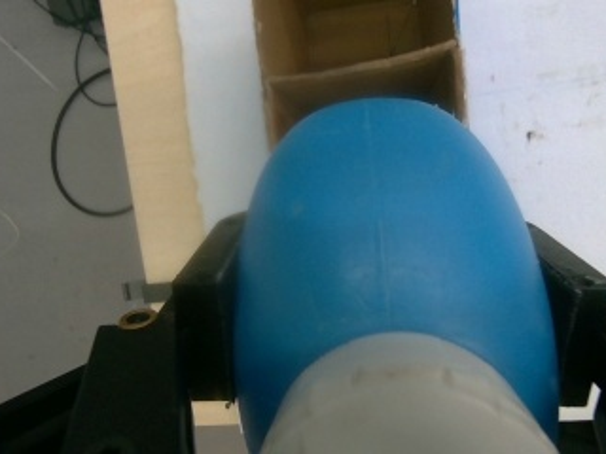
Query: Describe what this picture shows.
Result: A blue object with a whitish end is seen up close between black gripper jaws, above a table with an open cardboard box and with a black cable on the grey floor beside it.
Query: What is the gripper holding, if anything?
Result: It is holding a blue plastic bottle with a white cap.
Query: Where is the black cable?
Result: On the floor, beside the table
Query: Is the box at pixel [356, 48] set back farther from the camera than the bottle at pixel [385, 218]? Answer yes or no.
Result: yes
